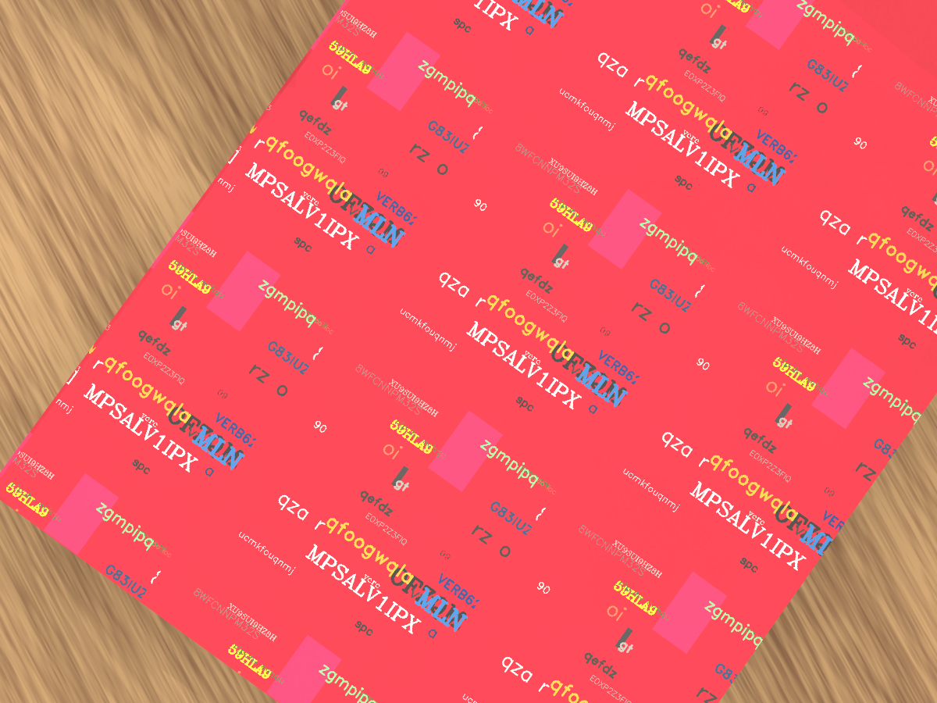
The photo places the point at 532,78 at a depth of 46.5 centimeters.
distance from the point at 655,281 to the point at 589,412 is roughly 3.4 centimeters
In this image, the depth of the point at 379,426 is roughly 46.0 centimeters.
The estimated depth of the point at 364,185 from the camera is 46.4 centimeters.
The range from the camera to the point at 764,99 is 46.5 centimeters.
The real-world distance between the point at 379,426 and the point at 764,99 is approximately 11.7 centimeters.
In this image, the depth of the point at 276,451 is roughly 46.0 centimeters.
